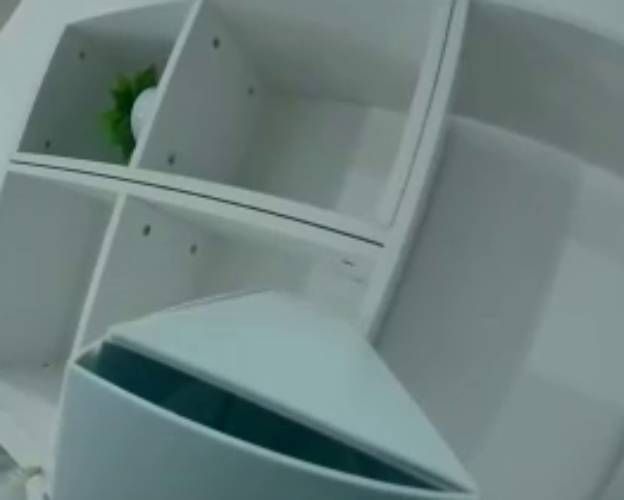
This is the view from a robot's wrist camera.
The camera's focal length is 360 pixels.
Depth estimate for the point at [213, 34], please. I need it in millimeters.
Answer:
490 millimeters.
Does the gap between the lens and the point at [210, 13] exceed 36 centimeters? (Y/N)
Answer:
Y.
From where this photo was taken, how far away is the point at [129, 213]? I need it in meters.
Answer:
0.43 meters.
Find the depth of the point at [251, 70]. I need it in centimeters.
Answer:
60 centimeters.
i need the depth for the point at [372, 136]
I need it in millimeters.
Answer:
615 millimeters.
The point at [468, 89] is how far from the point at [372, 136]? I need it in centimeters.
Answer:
16 centimeters.
